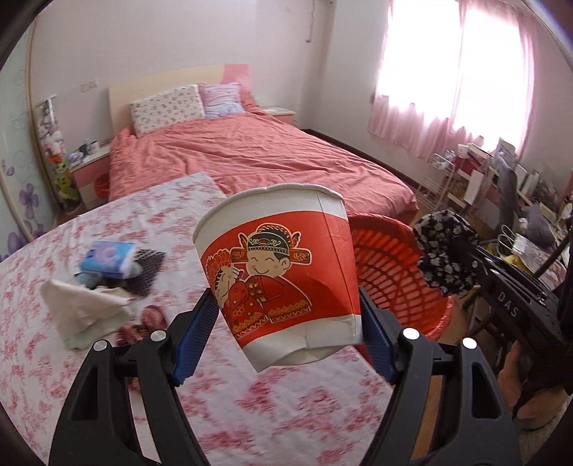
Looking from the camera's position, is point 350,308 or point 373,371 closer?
point 350,308

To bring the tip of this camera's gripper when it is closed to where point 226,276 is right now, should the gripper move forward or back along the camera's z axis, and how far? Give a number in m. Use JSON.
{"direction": "back", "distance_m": 0.036}

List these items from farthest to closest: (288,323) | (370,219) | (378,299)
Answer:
(378,299)
(370,219)
(288,323)

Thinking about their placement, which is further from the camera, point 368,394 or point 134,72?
point 134,72

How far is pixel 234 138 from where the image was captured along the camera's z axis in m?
1.41

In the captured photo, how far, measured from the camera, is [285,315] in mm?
83

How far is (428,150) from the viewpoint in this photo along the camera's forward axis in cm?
180.2

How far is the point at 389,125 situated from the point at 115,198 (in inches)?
102.26

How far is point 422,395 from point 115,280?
0.31 meters

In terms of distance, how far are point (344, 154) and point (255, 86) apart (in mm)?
1670

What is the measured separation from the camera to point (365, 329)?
91mm

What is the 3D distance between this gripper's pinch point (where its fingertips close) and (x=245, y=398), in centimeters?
13.0

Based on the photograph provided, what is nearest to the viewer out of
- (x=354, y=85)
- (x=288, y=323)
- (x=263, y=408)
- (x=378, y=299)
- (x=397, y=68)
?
(x=288, y=323)

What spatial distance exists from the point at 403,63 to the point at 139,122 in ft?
8.75

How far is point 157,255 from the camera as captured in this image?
0.912 feet

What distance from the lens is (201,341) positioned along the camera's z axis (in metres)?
0.09

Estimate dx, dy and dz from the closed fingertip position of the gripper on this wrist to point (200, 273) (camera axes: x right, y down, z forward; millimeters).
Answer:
(-110, 16, 138)

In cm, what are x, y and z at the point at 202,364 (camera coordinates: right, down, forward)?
(-8.3, 13.1, 18.4)

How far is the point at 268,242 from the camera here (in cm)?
9.4

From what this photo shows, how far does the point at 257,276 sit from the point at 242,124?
186.2 cm

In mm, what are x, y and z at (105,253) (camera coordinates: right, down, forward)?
(-218, 24, 202)

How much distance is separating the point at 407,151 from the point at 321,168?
1.65 meters

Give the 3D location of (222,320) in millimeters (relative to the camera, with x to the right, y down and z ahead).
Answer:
(-70, 96, 226)

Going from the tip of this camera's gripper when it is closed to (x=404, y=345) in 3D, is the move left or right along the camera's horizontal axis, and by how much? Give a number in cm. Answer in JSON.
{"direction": "right", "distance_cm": 4.5}

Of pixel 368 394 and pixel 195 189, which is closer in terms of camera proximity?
pixel 368 394

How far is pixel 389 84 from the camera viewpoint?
185.3cm

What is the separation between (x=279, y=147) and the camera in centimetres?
131.2
